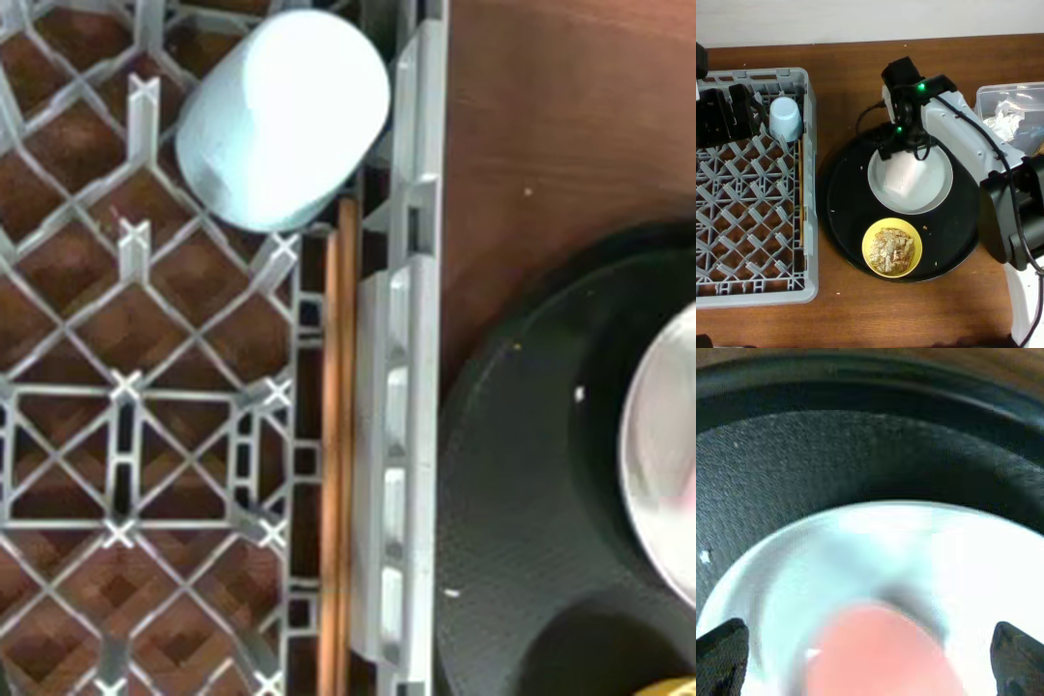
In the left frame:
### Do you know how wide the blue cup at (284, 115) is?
6.4 cm.

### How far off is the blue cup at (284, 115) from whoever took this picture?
33.7 cm.

